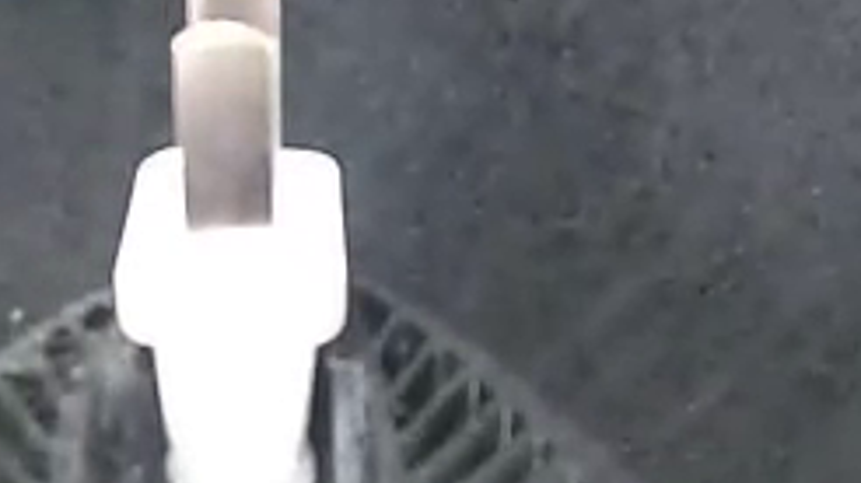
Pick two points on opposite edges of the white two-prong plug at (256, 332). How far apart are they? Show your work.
Real span ≈ 1.6 cm
Endpoints: (124, 332), (337, 332)
Span in the image = 337 - 124 = 213 px
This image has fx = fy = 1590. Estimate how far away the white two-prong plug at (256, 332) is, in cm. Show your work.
Distance = focal length · real span / span in the image = 1590 · 1.6 / 213 = 11.9 cm
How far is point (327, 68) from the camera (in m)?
0.151
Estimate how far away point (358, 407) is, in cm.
11.4
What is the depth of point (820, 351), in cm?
15.5
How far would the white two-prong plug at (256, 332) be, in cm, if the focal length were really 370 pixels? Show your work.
Distance = focal length · real span / span in the image = 370 · 1.6 / 213 = 2.8 cm
